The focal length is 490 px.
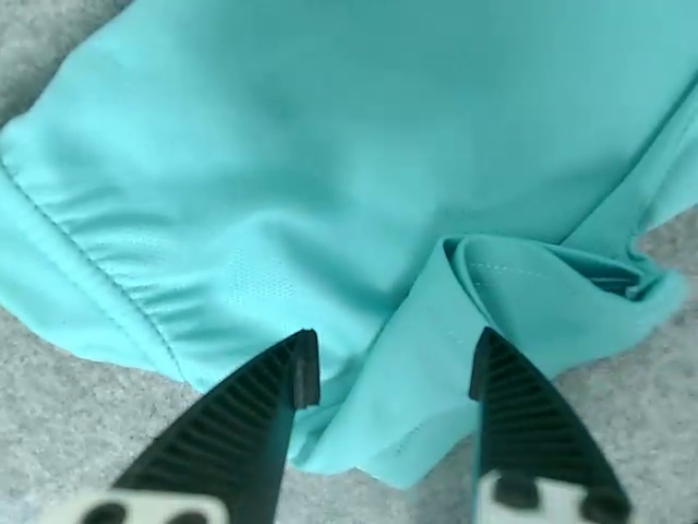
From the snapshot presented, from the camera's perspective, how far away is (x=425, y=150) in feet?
0.49

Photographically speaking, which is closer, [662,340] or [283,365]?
[283,365]

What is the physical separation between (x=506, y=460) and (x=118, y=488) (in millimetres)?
63

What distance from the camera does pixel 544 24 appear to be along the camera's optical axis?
0.14 metres

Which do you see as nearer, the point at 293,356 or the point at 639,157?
the point at 293,356

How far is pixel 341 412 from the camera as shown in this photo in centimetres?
18.3

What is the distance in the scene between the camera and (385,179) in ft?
0.50

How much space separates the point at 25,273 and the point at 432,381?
0.14 meters

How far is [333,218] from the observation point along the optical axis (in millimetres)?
159

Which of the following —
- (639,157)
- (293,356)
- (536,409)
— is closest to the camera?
(536,409)

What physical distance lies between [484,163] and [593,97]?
35 mm

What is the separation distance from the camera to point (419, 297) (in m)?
0.17

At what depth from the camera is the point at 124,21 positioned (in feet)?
0.43

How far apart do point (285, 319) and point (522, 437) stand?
102 mm

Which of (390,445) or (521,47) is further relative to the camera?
(390,445)

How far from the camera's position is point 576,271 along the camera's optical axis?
6.40 inches

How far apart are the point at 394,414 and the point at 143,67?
0.14 metres

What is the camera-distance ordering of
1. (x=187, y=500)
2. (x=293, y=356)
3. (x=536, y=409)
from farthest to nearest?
(x=293, y=356) → (x=536, y=409) → (x=187, y=500)

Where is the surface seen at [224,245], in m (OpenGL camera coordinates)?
(-0.041, 0.006, -0.162)

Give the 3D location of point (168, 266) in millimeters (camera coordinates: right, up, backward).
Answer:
(-60, -1, -165)

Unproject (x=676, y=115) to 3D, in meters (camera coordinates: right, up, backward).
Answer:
(0.099, 0.044, -0.147)

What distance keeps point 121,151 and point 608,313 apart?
16.2 centimetres

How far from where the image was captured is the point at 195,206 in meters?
0.16
